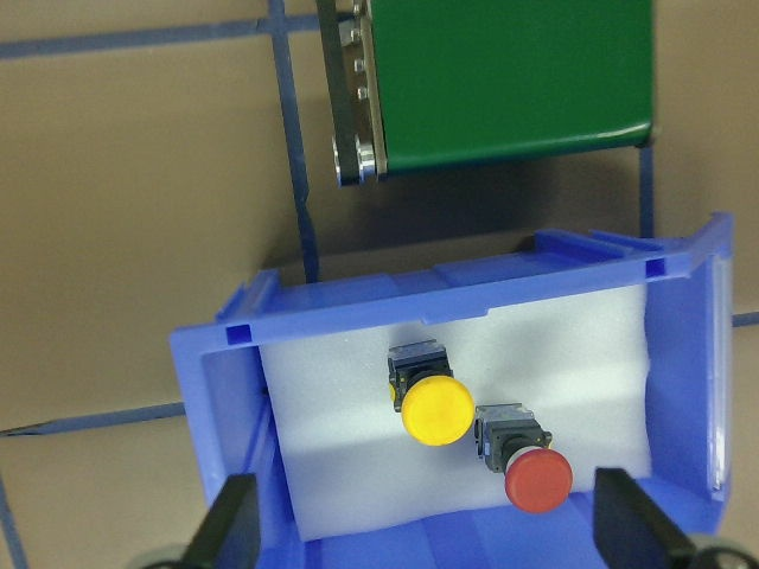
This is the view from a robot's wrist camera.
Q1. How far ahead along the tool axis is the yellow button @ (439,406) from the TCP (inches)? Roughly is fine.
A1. Around 5 in forward.

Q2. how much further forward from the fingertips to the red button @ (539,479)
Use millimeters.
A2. About 146 mm along the axis.

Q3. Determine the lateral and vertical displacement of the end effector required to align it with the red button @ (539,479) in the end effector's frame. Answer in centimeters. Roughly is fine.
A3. To line the gripper up with the red button @ (539,479) in its own frame, it should move 8 cm to the right and 7 cm down.

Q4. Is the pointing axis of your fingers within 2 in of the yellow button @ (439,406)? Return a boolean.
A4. True

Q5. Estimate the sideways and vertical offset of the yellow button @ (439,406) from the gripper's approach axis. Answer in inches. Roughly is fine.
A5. You'd move 1 in to the right and 1 in down.

